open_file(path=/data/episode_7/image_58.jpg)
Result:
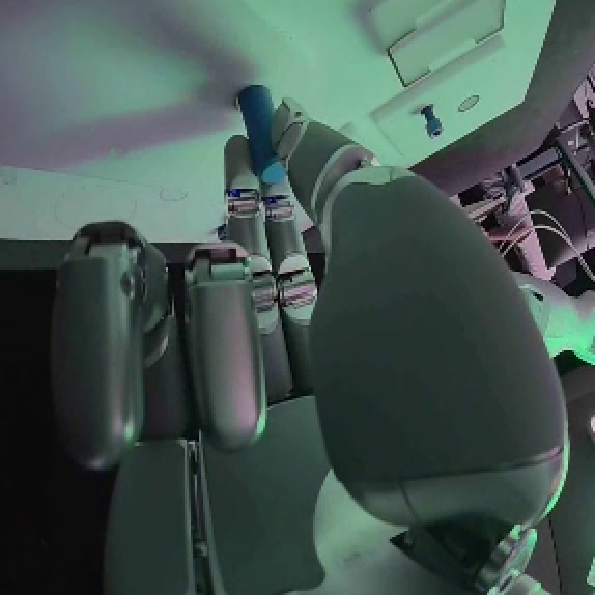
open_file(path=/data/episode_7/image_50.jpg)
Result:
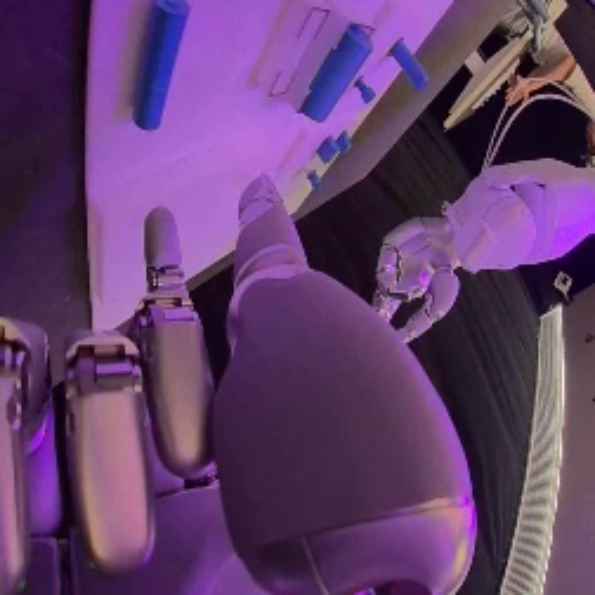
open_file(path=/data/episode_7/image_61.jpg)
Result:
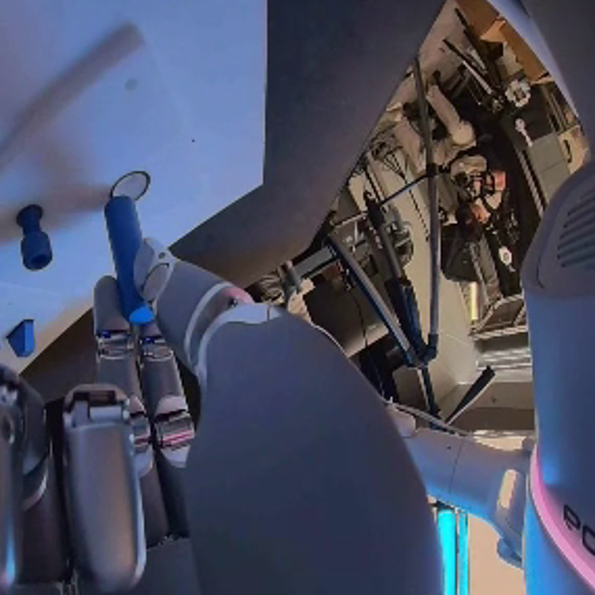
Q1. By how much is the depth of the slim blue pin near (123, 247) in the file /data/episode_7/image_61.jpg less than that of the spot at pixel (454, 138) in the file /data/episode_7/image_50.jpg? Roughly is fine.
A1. 1.99 metres

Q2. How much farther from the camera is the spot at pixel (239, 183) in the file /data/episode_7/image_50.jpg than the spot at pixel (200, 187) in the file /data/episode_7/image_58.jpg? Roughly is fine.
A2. 0.08 metres

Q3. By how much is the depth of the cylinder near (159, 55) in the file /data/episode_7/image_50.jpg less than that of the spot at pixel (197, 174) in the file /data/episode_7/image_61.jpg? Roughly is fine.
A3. 0.07 metres

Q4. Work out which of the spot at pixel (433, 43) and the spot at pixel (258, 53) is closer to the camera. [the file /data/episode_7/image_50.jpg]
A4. the spot at pixel (258, 53)

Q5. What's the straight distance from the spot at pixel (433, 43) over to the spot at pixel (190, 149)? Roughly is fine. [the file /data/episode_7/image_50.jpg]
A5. approximately 0.37 metres

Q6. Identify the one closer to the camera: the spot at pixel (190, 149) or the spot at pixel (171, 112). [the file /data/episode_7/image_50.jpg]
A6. the spot at pixel (171, 112)

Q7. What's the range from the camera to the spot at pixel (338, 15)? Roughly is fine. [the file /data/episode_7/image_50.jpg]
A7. approximately 0.16 metres

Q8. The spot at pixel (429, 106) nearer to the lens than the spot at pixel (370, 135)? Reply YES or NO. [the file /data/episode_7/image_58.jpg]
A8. YES

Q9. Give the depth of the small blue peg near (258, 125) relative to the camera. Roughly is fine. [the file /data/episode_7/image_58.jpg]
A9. approximately 0.12 metres

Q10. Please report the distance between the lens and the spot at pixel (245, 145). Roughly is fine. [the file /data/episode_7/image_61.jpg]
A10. approximately 0.17 metres

